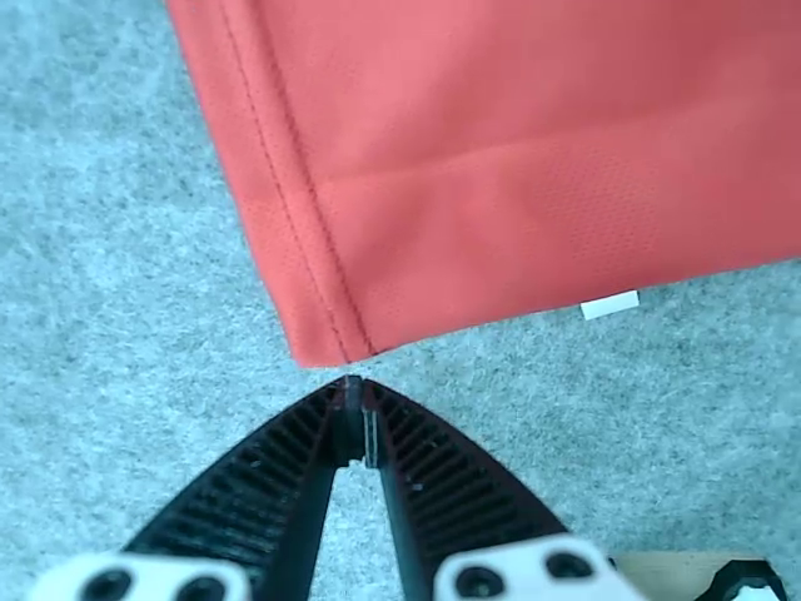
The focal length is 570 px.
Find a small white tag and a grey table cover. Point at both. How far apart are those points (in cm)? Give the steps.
Small white tag: pixel (610, 304), depth ≈ 15.0 cm
Grey table cover: pixel (114, 314), depth ≈ 14.9 cm
Gap across the image ≈ 12.9 cm
Depth gap = 15.0 - 14.9 = 0.1 cm
Distance = √(gap across the image² + depth gap²) = √(12.9² + 0.1²) = 12.9 cm
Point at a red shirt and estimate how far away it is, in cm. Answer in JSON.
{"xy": [501, 164], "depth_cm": 13.2}
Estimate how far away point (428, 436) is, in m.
0.107
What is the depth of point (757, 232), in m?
0.140
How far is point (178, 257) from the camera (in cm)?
14.2
